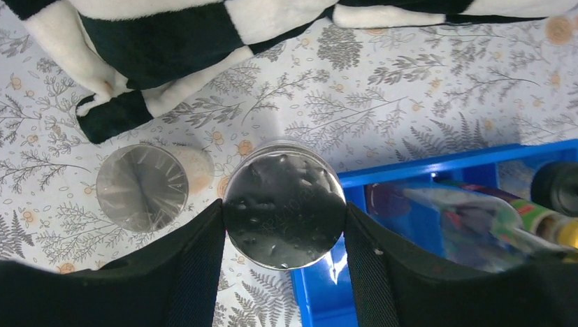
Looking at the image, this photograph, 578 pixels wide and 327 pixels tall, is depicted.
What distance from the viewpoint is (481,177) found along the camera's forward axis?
0.375 meters

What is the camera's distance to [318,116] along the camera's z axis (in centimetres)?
39.1

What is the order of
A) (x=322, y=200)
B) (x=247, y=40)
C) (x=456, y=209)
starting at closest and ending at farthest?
(x=322, y=200) → (x=456, y=209) → (x=247, y=40)

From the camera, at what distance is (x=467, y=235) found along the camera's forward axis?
0.663ft

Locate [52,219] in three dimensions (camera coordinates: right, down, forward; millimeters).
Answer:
(-294, 70, 371)

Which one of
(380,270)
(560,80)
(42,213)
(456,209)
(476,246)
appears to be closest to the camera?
(380,270)

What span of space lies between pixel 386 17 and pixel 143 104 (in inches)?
12.44

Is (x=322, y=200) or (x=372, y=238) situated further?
(x=322, y=200)

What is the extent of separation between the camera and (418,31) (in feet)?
1.297

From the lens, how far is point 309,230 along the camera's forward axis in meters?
0.131

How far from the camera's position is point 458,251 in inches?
8.20

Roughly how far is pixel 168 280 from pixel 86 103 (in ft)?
1.133

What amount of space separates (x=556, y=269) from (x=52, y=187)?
18.35 inches

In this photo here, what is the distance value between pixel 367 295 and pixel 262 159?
0.065 metres

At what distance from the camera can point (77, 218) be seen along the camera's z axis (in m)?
0.373

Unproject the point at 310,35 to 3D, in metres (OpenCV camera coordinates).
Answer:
(0.028, -0.163, 0.384)

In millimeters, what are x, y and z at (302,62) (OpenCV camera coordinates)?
(17, -129, 385)

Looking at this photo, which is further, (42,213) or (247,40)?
(42,213)

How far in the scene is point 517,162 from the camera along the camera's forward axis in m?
0.357

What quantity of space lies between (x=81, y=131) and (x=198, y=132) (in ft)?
0.463

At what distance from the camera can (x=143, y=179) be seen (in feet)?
0.747

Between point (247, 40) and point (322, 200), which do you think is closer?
point (322, 200)

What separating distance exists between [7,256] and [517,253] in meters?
0.524
